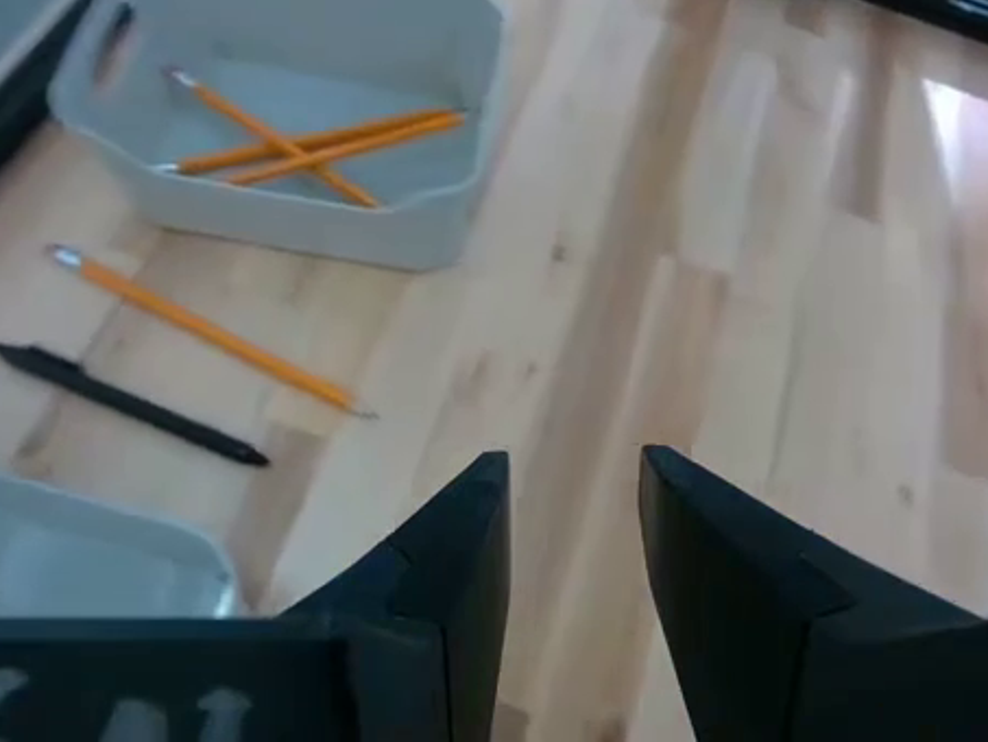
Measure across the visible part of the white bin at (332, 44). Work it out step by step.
True size ≈ 20.5 cm
Opposite edges: (65, 60), (494, 139)
Size in the image = √((494 - 65)² + (139 - 60)²) = 436 px
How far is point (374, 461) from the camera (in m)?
0.346
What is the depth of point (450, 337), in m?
0.379
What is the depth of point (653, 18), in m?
0.503
